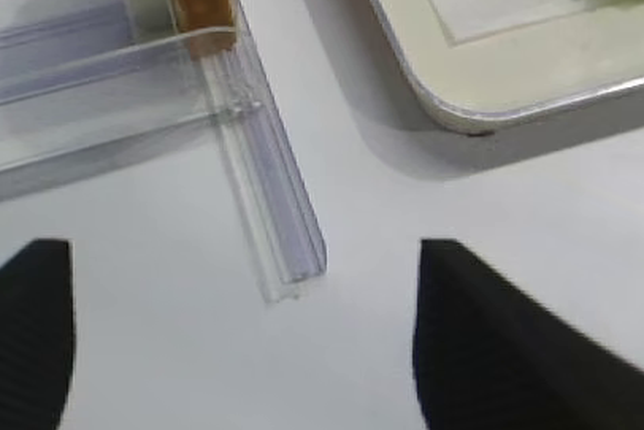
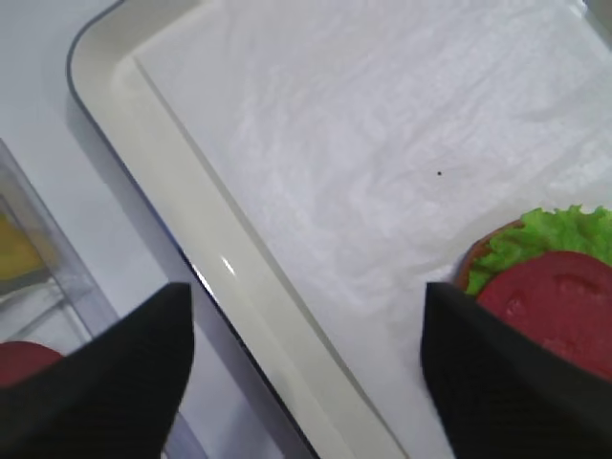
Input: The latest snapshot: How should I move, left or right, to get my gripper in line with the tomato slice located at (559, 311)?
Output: right
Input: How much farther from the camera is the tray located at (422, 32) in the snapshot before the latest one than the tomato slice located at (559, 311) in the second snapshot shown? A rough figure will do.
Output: 14 cm
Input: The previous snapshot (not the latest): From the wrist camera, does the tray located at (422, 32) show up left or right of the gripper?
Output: right
